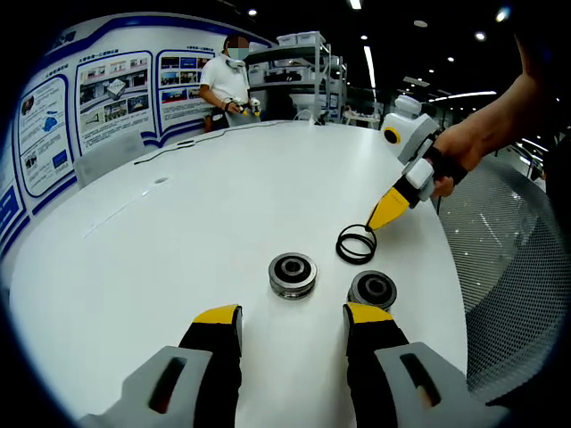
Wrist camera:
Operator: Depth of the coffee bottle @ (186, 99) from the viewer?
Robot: can't see any coffee bottle
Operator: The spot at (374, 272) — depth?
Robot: 153 mm
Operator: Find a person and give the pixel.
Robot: (224, 82)
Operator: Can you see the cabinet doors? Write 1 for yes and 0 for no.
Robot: 0
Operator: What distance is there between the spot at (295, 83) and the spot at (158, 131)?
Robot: 1788 mm
